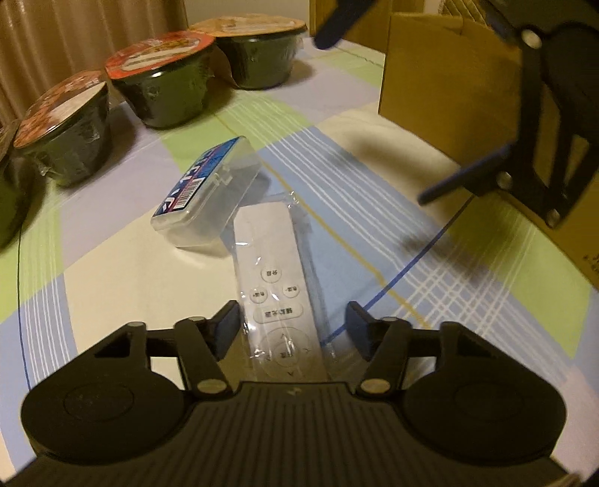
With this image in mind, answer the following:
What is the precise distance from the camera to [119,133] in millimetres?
295

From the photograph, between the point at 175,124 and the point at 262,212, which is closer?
the point at 262,212

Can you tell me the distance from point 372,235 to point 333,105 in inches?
7.55

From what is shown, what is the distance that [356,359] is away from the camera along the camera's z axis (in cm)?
14.8

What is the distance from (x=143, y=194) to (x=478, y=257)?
11.66 inches

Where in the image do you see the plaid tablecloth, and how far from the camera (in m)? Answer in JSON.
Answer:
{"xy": [374, 232], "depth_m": 0.200}

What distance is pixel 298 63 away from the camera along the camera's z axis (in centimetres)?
39.7

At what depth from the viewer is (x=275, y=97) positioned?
322 mm

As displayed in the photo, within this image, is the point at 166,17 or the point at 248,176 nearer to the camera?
the point at 248,176

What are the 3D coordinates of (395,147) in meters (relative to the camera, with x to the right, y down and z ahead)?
(0.104, -0.088, 0.261)

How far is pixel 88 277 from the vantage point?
0.177 meters

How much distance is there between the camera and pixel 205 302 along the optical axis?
0.169 m

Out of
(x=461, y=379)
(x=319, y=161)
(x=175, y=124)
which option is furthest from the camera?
(x=175, y=124)

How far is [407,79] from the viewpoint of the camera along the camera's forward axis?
0.240 m

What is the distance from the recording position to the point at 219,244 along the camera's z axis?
19.6 centimetres

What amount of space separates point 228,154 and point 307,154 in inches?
3.56

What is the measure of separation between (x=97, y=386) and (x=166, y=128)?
313 millimetres

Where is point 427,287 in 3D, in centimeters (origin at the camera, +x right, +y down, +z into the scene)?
(9.2, 3.7, 17.3)
